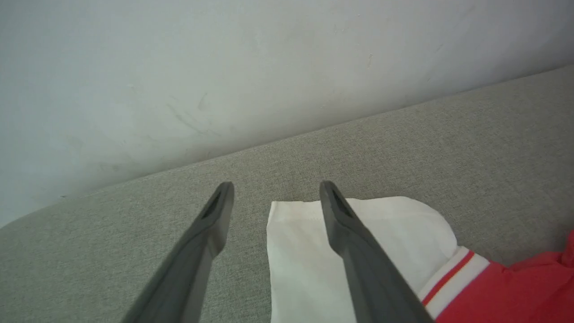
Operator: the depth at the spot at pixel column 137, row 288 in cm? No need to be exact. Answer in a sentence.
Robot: In this image, the depth of the spot at pixel column 137, row 288 is roughly 18 centimetres.
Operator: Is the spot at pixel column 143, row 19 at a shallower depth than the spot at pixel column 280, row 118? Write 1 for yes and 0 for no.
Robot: 1
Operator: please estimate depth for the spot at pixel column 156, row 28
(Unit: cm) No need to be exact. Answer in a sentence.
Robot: Looking through the camera, the spot at pixel column 156, row 28 is about 20 centimetres away.
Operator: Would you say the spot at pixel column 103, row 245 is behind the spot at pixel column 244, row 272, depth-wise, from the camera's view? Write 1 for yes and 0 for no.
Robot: 1
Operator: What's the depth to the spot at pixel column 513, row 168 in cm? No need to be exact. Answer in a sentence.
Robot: The distance from the camera to the spot at pixel column 513, row 168 is 19 centimetres.
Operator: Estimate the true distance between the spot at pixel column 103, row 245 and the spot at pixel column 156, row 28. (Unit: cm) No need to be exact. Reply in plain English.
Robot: Straight-line distance, the spot at pixel column 103, row 245 to the spot at pixel column 156, row 28: 21 centimetres.
